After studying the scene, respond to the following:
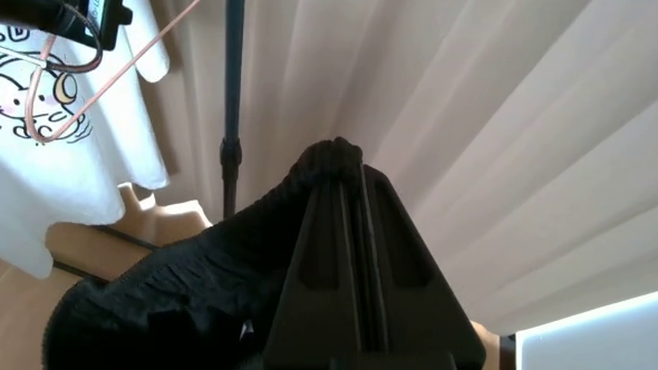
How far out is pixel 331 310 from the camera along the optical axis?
7.8 cm

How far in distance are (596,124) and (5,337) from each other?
1.560 metres

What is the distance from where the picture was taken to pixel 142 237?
1.296m

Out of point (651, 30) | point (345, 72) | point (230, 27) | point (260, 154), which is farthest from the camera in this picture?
point (260, 154)

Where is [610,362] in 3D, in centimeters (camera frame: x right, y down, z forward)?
(74.9, 47.4, 96.9)

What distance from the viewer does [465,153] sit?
0.769 m

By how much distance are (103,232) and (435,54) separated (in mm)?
1230

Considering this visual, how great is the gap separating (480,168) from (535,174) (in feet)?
0.359

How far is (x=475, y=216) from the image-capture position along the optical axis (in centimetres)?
93.1

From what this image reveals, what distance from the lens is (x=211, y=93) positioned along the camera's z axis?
32.30 inches

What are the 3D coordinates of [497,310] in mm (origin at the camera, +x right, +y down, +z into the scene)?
(598, 445, 1293)

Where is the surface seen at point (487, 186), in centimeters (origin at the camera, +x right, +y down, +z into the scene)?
(36.0, 0.4, 83.4)

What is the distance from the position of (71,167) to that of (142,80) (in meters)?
0.240

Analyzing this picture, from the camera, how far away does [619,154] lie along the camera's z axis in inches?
26.59

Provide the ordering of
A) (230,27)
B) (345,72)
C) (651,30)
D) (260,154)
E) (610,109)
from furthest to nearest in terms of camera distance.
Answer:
(260,154), (345,72), (610,109), (651,30), (230,27)

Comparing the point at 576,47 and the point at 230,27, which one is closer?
the point at 230,27

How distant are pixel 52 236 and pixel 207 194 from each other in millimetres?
563

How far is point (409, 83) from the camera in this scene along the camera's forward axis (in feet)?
2.259

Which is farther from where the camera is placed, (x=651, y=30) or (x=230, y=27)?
(x=651, y=30)

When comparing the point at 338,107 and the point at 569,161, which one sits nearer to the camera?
the point at 569,161

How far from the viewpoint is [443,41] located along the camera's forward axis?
0.614 metres

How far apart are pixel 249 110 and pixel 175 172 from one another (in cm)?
45.6

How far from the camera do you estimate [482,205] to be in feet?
2.928
